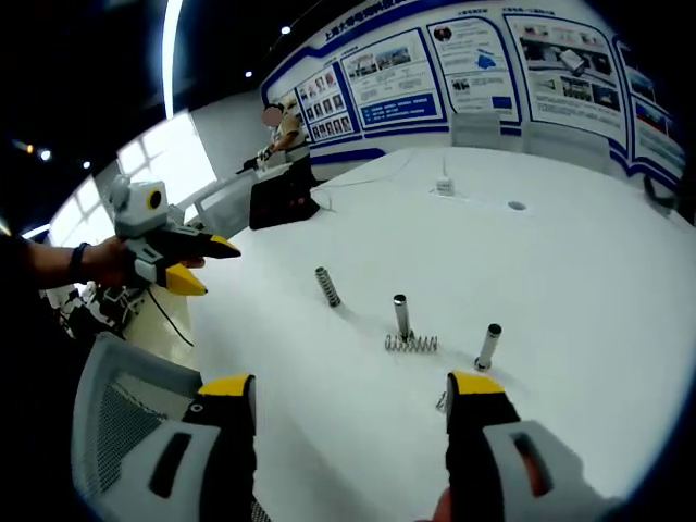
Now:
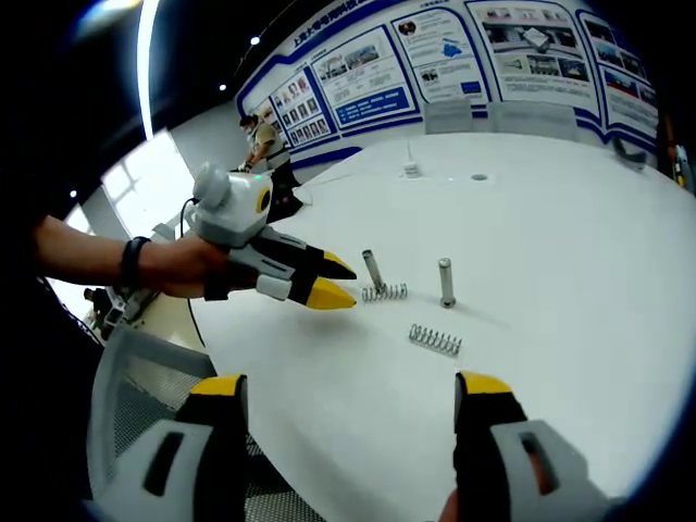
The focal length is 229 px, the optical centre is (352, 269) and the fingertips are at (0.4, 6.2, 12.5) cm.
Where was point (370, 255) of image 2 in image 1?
[403, 301]
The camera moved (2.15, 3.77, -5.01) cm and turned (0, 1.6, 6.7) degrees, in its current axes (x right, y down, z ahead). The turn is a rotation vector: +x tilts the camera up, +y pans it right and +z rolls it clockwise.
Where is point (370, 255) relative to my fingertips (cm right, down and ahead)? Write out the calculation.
In image 1: (403, 301)
Lens distortion: small
With the camera's turn undone = (403, 301) rotated by (0, -1.6, -6.7) degrees = (400, 295)
Parallax in y = 295 - 255 = 40 px
Pixels from centre = 295 - 269 = 26 px
Depth = (focal length * move down - pixels from centre * move ahead) / parallax = (229 * 3.77 - 26 * (-5.01)) / 40 = (863.33 - (-130.26)) / 40 = 993.59 / 40 = 24.8 cm
Right of the camera = (x - centre x) * depth / focal length = (370 - 352) * 24.8 / 229 = 1.9 cm
Down from the camera = (y - centre y) * depth / focal length = (255 - 269) * 24.8 / 229 = -1.5 cm
From the fingertips = (right, down, depth) - fingertips = (1.9, -1.5, 24.8) - (0.4, 6.2, 12.5) = (1.5, -7.7, 12.3) cm
If I closed now, would that point be between the fingertips? no
